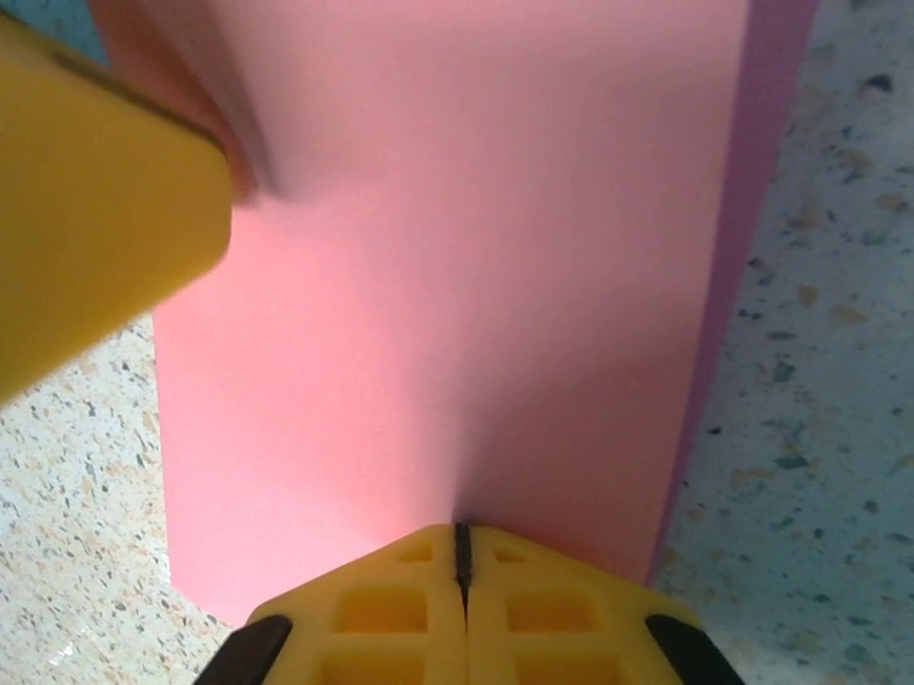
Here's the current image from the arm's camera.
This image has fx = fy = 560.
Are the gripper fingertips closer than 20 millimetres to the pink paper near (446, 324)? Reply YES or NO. NO.
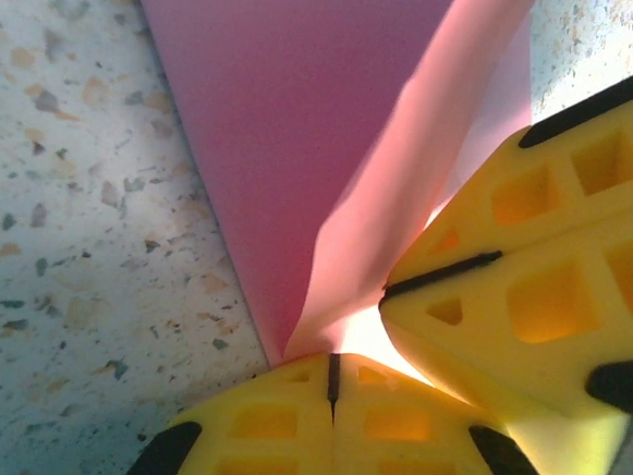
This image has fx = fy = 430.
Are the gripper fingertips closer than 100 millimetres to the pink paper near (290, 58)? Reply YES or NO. YES.
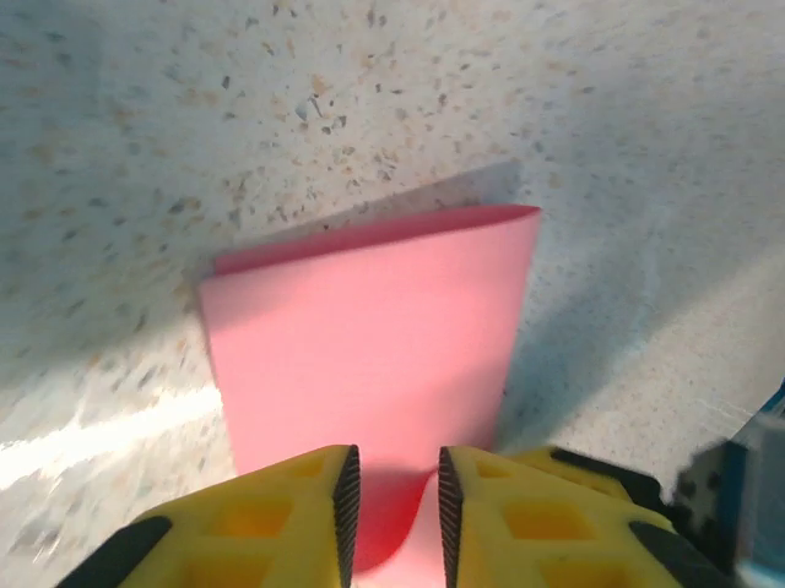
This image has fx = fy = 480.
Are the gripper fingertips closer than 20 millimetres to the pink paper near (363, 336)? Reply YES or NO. NO.
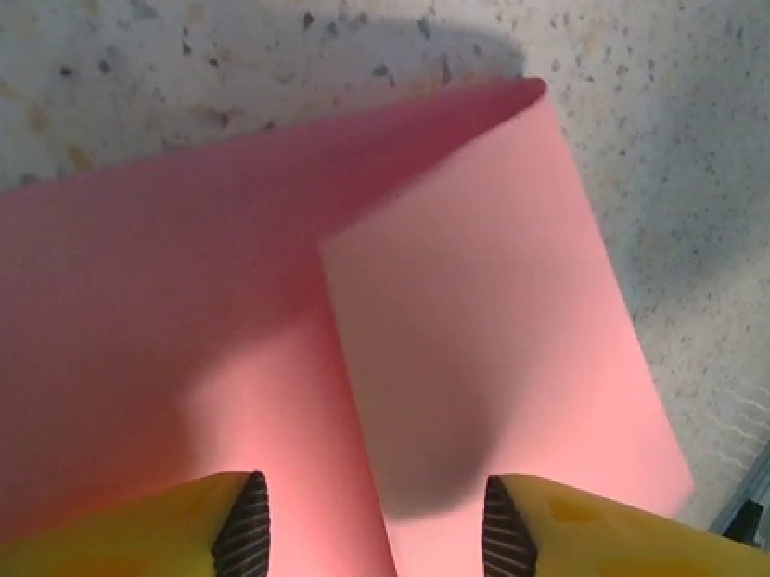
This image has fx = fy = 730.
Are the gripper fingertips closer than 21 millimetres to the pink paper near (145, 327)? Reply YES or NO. NO.
